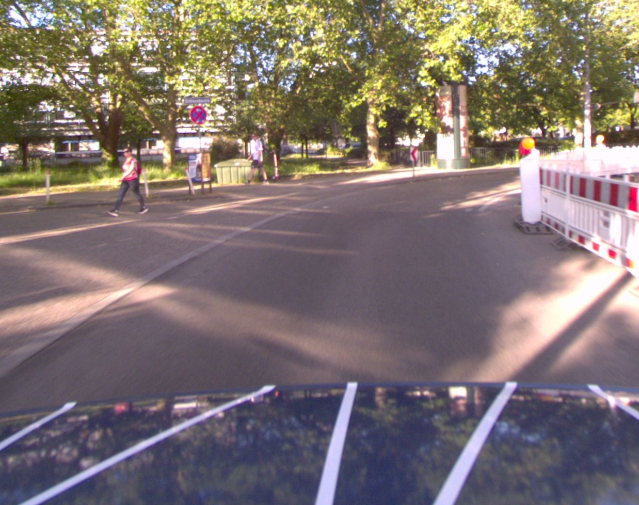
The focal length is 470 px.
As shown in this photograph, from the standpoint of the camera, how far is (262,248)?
25.6 ft

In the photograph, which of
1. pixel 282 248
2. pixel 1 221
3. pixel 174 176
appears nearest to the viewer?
pixel 282 248

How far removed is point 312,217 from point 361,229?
1784mm

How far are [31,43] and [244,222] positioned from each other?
17.9 m

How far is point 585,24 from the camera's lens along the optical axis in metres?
18.9

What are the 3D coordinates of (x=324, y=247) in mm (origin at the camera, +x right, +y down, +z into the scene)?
(111, -115, 7691)

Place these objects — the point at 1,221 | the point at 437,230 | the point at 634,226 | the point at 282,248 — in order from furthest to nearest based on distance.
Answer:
the point at 1,221
the point at 437,230
the point at 282,248
the point at 634,226

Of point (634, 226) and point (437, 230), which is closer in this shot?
point (634, 226)

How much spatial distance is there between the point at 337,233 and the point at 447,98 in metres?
14.8

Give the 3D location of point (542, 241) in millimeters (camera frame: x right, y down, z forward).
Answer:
(3449, -164, 7143)

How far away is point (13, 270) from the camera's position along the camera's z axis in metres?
7.15

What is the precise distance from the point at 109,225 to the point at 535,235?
8650mm

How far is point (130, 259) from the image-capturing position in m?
7.42

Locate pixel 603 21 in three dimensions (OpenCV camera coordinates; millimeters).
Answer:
(14156, -11227, 20542)

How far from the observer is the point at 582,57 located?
66.1ft

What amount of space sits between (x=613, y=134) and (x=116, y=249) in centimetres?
3455

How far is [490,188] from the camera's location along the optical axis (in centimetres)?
1470

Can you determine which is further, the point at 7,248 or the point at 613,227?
the point at 7,248

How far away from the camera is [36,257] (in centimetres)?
788

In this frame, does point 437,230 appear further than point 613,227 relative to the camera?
Yes

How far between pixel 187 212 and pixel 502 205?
7803mm

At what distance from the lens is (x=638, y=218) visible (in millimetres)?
4441

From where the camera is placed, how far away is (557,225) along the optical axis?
6734 mm
